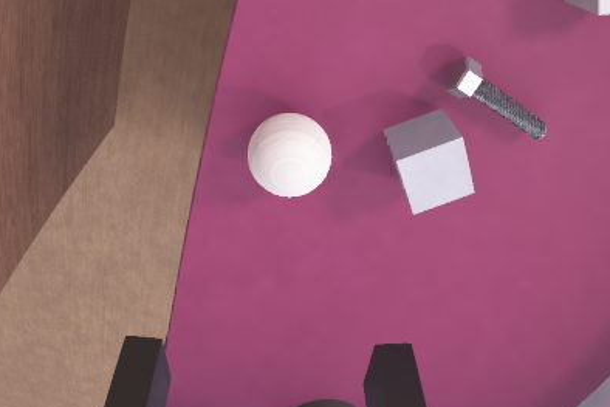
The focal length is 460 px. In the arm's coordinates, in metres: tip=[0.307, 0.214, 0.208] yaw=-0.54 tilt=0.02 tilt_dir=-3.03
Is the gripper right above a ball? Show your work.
Ball: at (290, 155)
Going straight down, the gripper lands at: (279, 80)
Gap right in the picture ≈ 0.009 m
Gap up in the picture ≈ -0.030 m
Picture right, in the arm's axes = (cos(yaw), sin(yaw)) = (cos(-0.54), sin(-0.54)) = (0.858, -0.514)
Picture up, in the arm's axes = (-sin(yaw), cos(yaw)) = (0.514, 0.858)
Move = gap right × picture right + gap up × picture up = 0.009 × (0.858, -0.514) + (-0.030) × (0.514, 0.858) = (-0.008, -0.030) m
New position = tip + move = (0.307, 0.214) + (-0.008, -0.030) = (0.299, 0.184) m
Length of the move = √((-0.008)² + (-0.030)²) = 0.031 m
Lined up (within 0.02 m)? 0.031 ≥ 0.02, so no
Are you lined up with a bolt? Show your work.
Bolt: at (472, 84)
Going straight down, the gripper lands at: (279, 80)
Gap right in the picture ≈ 0.129 m
Gap up in the picture ≈ 0.013 m
Picture right, in the arm's axes = (cos(yaw), sin(yaw)) = (cos(-0.54), sin(-0.54)) = (0.858, -0.514)
Picture up, in the arm's axes = (-sin(yaw), cos(yaw)) = (0.514, 0.858)
Move = gap right × picture right + gap up × picture up = 0.129 × (0.858, -0.514) + 0.013 × (0.514, 0.858) = (0.117, -0.055) m
New position = tip + move = (0.307, 0.214) + (0.117, -0.055) = (0.424, 0.159) m
Length of the move = √(0.117² + (-0.055)²) = 0.129 m
Lined up (within 0.02 m)? 0.129 ≥ 0.02, so no
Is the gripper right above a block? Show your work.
Block: at (429, 160)
Going straight down, the gripper lands at: (279, 80)
Gap right in the picture ≈ 0.099 m
Gap up in the picture ≈ -0.034 m
Picture right, in the arm's axes = (cos(yaw), sin(yaw)) = (cos(-0.54), sin(-0.54)) = (0.858, -0.514)
Picture up, in the arm's axes = (-sin(yaw), cos(yaw)) = (0.514, 0.858)
Move = gap right × picture right + gap up × picture up = 0.099 × (0.858, -0.514) + (-0.034) × (0.514, 0.858) = (0.067, -0.080) m
New position = tip + move = (0.307, 0.214) + (0.067, -0.080) = (0.374, 0.134) m
Length of the move = √(0.067² + (-0.080)²) = 0.104 m
Lined up (within 0.02 m)? 0.104 ≥ 0.02, so no
